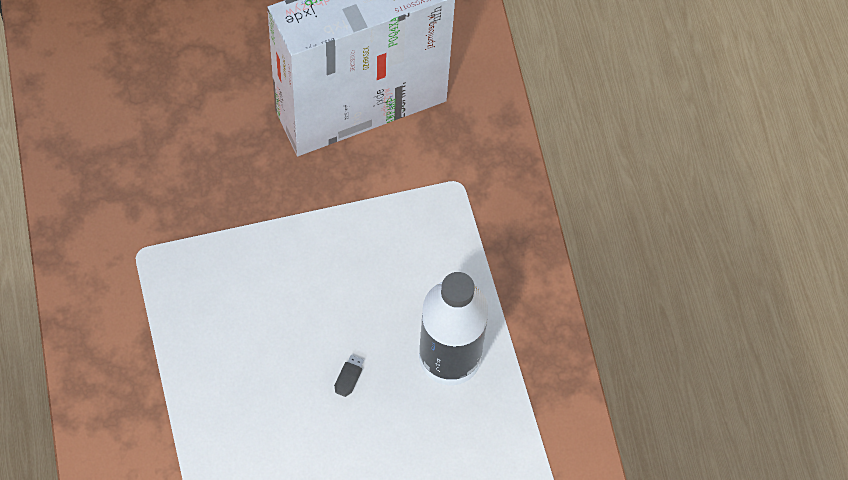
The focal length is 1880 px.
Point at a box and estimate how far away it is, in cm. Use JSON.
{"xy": [356, 64], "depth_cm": 183.9}
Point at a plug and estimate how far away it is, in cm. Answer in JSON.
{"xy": [348, 376], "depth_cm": 183.3}
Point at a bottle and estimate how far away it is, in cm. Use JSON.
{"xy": [453, 330], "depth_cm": 173.3}
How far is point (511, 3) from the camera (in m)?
2.982
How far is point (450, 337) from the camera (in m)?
1.738
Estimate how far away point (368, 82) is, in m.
1.879
